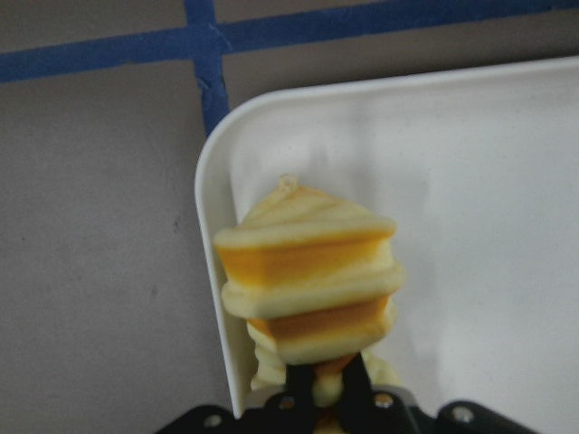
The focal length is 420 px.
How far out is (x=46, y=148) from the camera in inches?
6.23

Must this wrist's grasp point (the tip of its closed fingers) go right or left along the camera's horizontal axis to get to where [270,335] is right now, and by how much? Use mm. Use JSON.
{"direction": "left", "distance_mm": 18}

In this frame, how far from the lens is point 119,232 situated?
0.547ft

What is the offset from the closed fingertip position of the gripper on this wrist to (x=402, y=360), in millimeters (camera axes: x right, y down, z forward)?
(34, 2, 15)

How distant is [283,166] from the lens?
0.507ft

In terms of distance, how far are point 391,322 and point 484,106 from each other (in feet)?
0.27

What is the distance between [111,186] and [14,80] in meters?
0.05

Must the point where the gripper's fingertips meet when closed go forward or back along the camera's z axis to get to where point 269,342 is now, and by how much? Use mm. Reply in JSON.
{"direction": "back", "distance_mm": 27}

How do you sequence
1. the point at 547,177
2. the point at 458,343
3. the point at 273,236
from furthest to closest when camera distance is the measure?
the point at 458,343
the point at 547,177
the point at 273,236

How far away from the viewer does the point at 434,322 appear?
170mm

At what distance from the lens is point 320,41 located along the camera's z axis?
0.14 metres

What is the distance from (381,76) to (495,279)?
89 millimetres

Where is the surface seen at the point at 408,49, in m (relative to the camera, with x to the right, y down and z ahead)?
(0.040, -0.057, 0.143)

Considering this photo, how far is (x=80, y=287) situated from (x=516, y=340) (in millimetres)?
180

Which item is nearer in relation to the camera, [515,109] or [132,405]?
[515,109]

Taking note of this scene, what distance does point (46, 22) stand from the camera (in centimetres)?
14.6

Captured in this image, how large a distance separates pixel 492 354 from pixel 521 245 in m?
0.05

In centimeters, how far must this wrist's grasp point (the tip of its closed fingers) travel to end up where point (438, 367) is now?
5.2

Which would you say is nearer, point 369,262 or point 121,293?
point 369,262

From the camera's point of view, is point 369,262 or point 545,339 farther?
point 545,339

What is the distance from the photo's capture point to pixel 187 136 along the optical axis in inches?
6.09

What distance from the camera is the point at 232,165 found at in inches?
6.05

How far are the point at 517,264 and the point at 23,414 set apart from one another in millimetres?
226

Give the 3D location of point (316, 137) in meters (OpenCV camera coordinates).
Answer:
(0.009, -0.028, 0.151)

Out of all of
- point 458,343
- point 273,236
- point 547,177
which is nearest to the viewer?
point 273,236

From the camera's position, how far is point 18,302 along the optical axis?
0.583 feet

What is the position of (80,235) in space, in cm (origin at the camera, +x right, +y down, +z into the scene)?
(-8.4, 0.7, 16.8)
